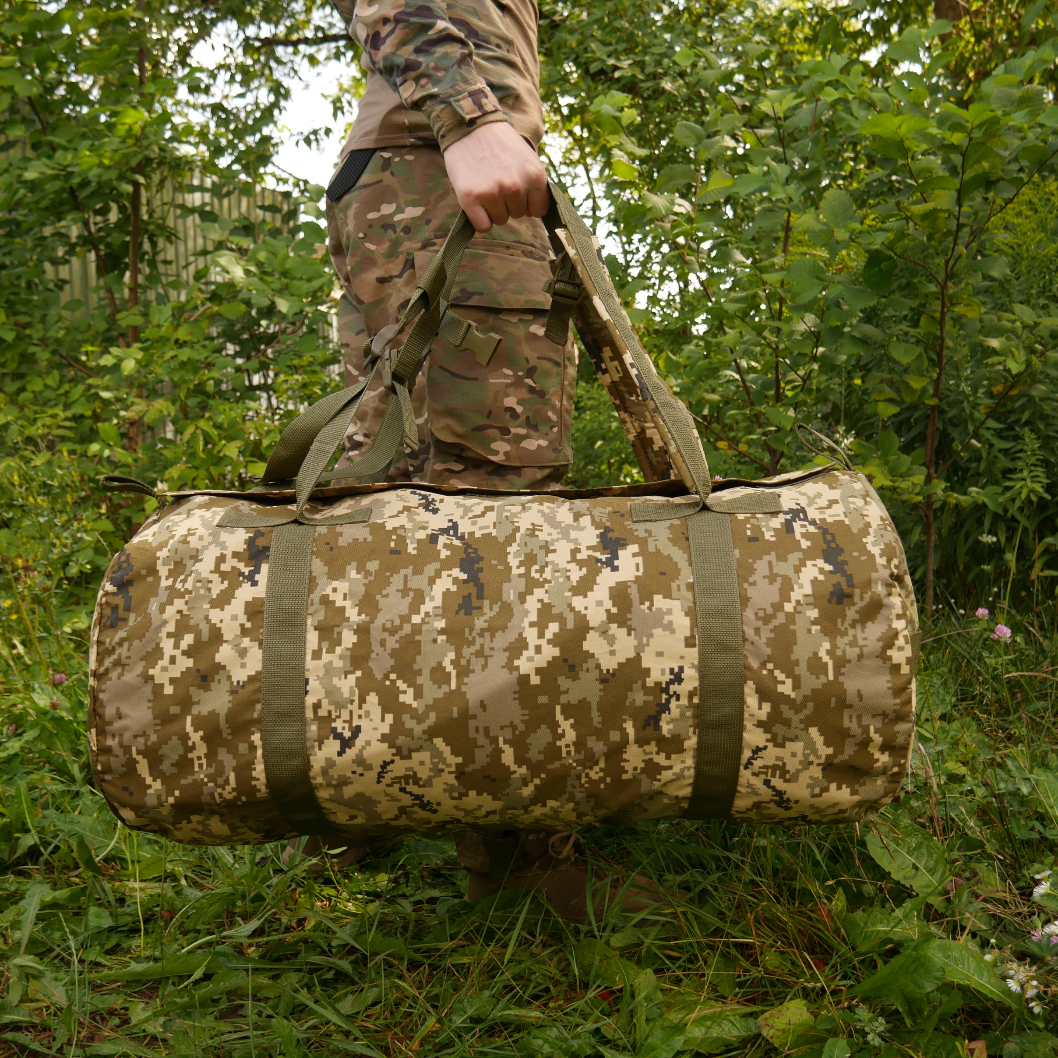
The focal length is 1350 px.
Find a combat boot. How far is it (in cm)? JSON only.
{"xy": [551, 872], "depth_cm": 164.7}
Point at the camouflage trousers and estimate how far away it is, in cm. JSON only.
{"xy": [454, 384], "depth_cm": 167.7}
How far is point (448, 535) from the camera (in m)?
1.437
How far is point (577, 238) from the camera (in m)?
1.570
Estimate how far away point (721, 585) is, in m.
1.391
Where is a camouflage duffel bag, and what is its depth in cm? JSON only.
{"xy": [502, 631], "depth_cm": 138.6}
